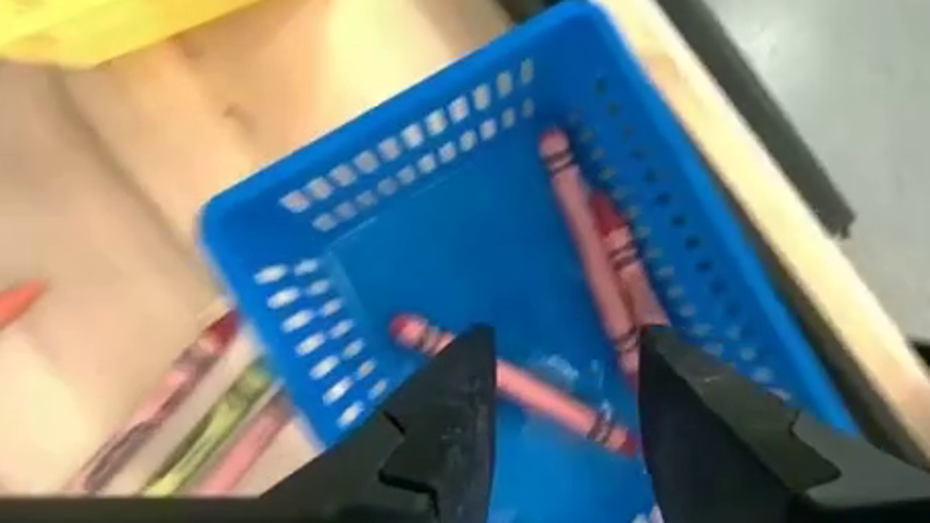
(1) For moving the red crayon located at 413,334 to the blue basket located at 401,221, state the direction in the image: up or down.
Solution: Up.
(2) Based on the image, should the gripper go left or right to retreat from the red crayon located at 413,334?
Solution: Right.
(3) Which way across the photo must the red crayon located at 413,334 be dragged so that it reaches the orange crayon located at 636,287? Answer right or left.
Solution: Right.
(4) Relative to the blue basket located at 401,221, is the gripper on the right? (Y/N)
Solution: Y.
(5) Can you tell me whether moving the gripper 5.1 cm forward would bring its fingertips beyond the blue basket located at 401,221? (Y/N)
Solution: N.
